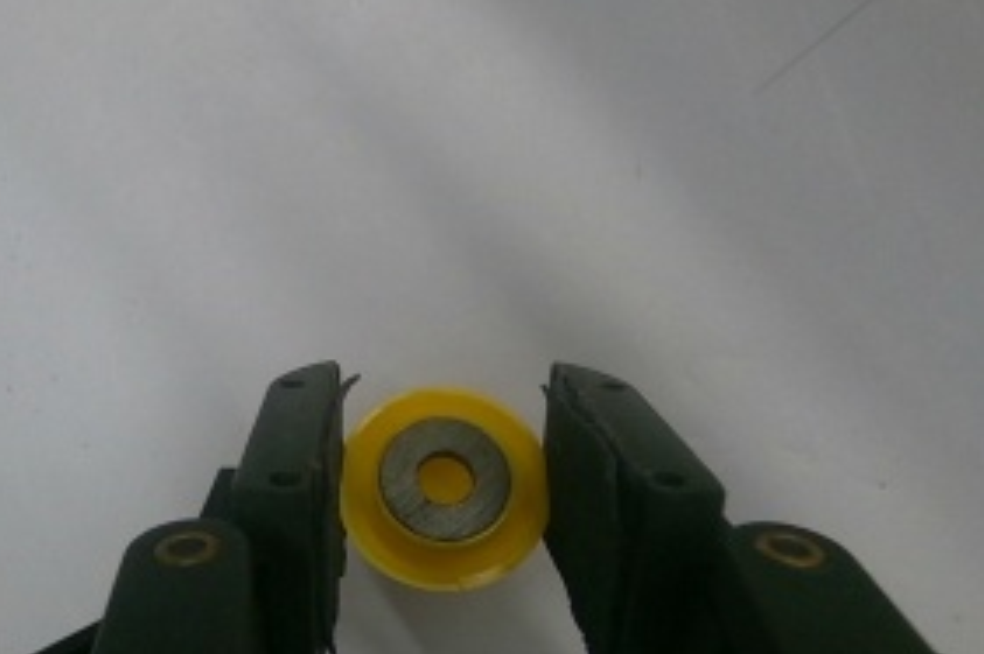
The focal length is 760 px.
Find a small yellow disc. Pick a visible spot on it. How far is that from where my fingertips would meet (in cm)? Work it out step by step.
Where the fingertips would meet: at (444, 453), depth ≈ 11.2 cm
Small yellow disc: at (442, 498), depth ≈ 9.0 cm
Ahead = object depth - fingertip depth = 9.0 - 11.2 = -2.2 cm
Right of the fingertips ≈ -0.2 cm
Down from the fingertips ≈ 0.4 cm
Straight-line distance = √(ahead² + right² + down²) = √((-2.2)² + (-0.2)² + 0.4²) = 2.2 cm
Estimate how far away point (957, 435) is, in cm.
13.0
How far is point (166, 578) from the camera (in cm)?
6.5
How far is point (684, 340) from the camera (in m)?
0.134
